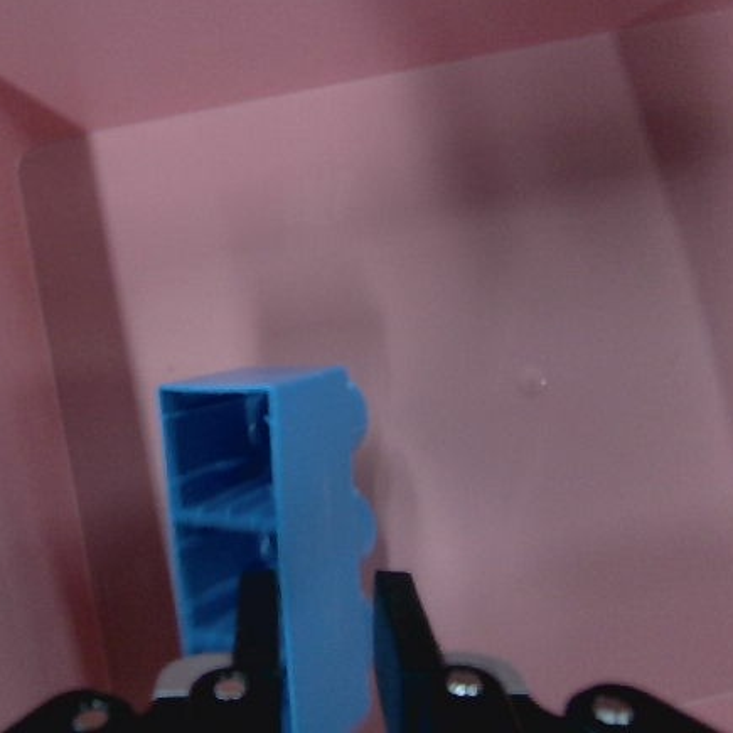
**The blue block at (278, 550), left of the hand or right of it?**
left

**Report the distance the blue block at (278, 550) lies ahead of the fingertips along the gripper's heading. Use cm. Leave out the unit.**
1.6

